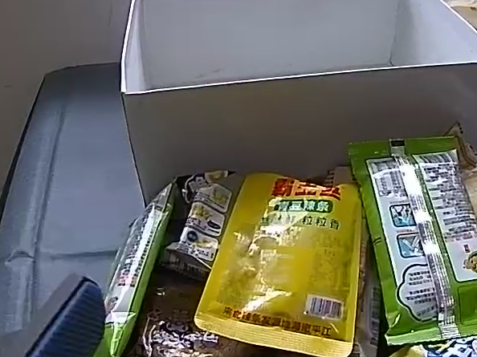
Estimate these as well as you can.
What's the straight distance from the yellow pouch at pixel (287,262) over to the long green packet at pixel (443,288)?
They're about 9.2 cm apart.
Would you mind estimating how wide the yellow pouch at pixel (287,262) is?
Approximately 8.7 cm.
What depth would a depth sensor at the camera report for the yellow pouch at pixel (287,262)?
About 28.4 cm from the camera.
